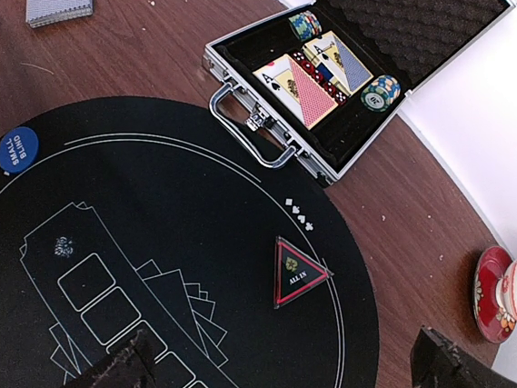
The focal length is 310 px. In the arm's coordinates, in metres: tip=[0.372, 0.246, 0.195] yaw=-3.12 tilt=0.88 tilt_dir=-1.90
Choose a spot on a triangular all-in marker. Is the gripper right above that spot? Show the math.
Triangular all-in marker: pixel (300, 273)
Where the gripper would land: (209, 326)
Error right in the picture ~ 0.087 m
Error up in the picture ~ 0.051 m
Picture right, in the arm's axes = (cos(yaw), sin(yaw)) = (cos(-3.12), sin(-3.12)) = (-1.000, -0.022)
Picture up, in the arm's axes = (-sin(yaw), cos(yaw)) = (0.022, -1.000)
Move = error right * picture right + error up * picture up = 0.087 * (-1.000, -0.022) + 0.051 * (0.022, -1.000) = (-0.086, -0.053) m
Target = tip + move = (0.372, 0.246) + (-0.086, -0.053) = (0.286, 0.193) m
Length of the move = sqrt((-0.086)**2 + (-0.053)**2) = 0.101 m
Lined up (within 0.02 m)? 0.101 >= 0.02, so no
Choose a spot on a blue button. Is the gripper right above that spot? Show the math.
Blue button: pixel (17, 150)
Where the gripper would land: (209, 326)
Error right in the picture ~ -0.207 m
Error up in the picture ~ 0.137 m
Picture right, in the arm's axes = (cos(yaw), sin(yaw)) = (cos(-3.12), sin(-3.12)) = (-1.000, -0.022)
Picture up, in the arm's axes = (-sin(yaw), cos(yaw)) = (0.022, -1.000)
Move = error right * picture right + error up * picture up = -0.207 * (-1.000, -0.022) + 0.137 * (0.022, -1.000) = (0.210, -0.132) m
Target = tip + move = (0.372, 0.246) + (0.210, -0.132) = (0.582, 0.114) m
Length of the move = sqrt(0.210**2 + (-0.132)**2) = 0.248 m
Lined up (within 0.02 m)? 0.248 >= 0.02, so no
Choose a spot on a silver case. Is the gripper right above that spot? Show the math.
Silver case: pixel (235, 86)
Where the gripper would land: (209, 326)
Error right in the picture ~ 0.006 m
Error up in the picture ~ 0.231 m
Picture right, in the arm's axes = (cos(yaw), sin(yaw)) = (cos(-3.12), sin(-3.12)) = (-1.000, -0.022)
Picture up, in the arm's axes = (-sin(yaw), cos(yaw)) = (0.022, -1.000)
Move = error right * picture right + error up * picture up = 0.006 * (-1.000, -0.022) + 0.231 * (0.022, -1.000) = (-0.001, -0.231) m
Target = tip + move = (0.372, 0.246) + (-0.001, -0.231) = (0.371, 0.015) m
Length of the move = sqrt((-0.001)**2 + (-0.231)**2) = 0.231 m
Lined up (within 0.02 m)? 0.231 >= 0.02, so no
